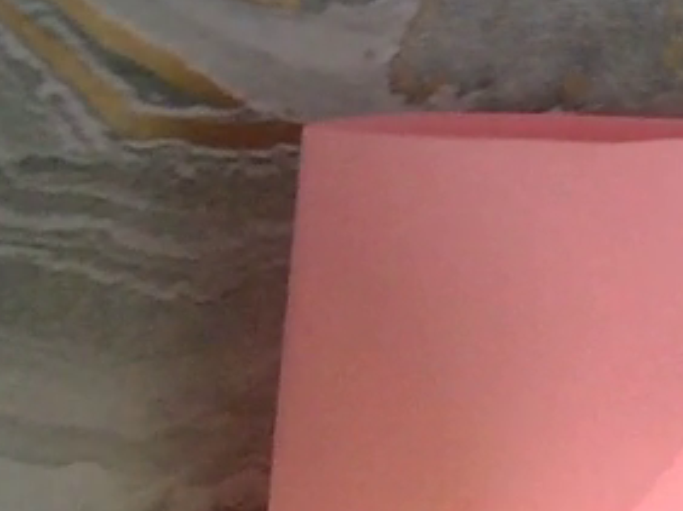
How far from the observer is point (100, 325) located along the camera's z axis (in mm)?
75

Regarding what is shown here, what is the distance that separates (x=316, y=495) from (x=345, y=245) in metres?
0.023

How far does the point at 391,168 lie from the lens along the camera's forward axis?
0.078 metres

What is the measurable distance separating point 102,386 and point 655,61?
6.3 centimetres

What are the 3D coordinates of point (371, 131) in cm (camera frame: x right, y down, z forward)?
(0.3, -1.0, 7.7)

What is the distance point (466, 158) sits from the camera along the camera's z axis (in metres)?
0.081

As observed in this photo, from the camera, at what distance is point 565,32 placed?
90 mm

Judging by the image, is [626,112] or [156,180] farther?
[626,112]

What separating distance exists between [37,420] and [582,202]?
0.052 metres

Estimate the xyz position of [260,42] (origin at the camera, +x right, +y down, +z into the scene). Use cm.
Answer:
(-0.6, -1.6, 7.5)

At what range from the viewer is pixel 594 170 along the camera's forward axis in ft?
0.294

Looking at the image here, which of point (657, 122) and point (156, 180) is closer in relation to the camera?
point (156, 180)

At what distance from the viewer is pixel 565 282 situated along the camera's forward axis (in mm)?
91

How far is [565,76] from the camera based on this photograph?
9.1 centimetres

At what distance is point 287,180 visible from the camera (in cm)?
7.9

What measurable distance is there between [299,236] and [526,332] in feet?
0.086

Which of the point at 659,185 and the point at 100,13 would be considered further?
the point at 659,185

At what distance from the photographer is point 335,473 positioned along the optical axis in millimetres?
84

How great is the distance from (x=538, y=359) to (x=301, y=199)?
0.031 m

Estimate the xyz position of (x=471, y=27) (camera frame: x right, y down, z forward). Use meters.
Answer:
(0.011, -0.020, 0.084)

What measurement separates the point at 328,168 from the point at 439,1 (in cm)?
1.8
